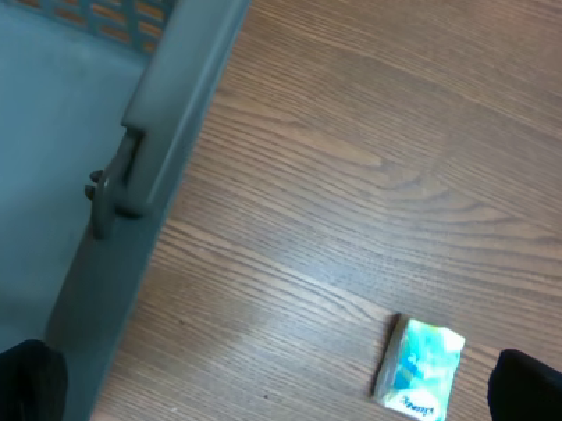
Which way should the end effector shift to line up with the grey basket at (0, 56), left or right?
left
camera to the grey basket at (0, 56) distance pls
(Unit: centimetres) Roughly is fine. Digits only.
38
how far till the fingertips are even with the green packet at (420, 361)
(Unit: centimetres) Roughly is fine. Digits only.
19
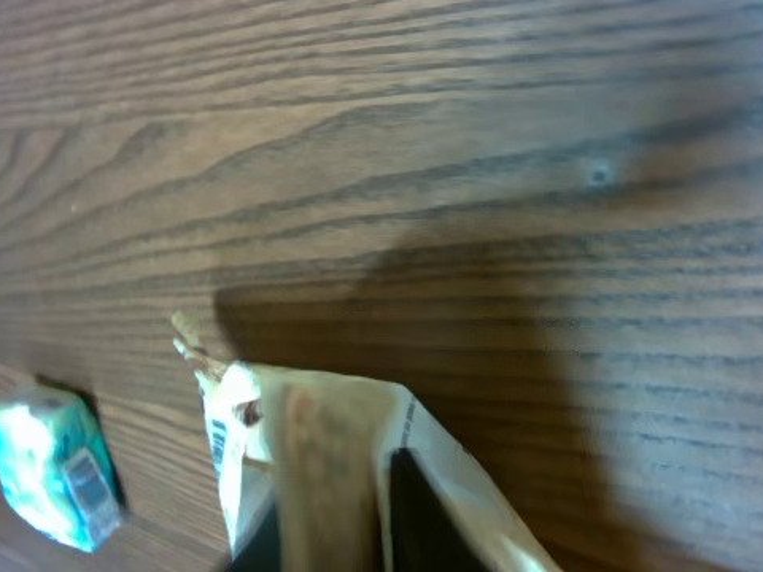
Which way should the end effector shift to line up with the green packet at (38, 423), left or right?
left
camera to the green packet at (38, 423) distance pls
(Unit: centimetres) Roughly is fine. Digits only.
23
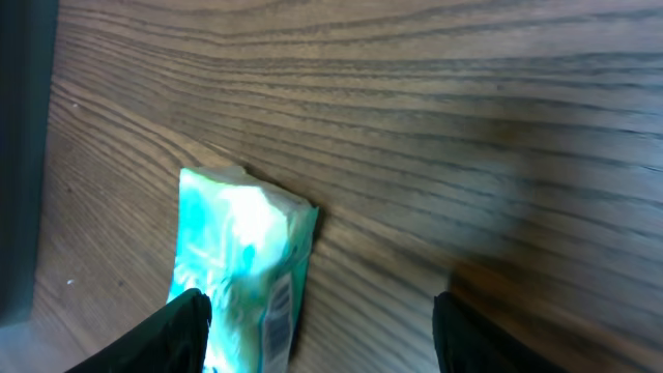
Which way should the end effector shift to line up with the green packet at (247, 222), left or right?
left
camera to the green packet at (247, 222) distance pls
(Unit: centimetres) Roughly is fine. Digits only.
10
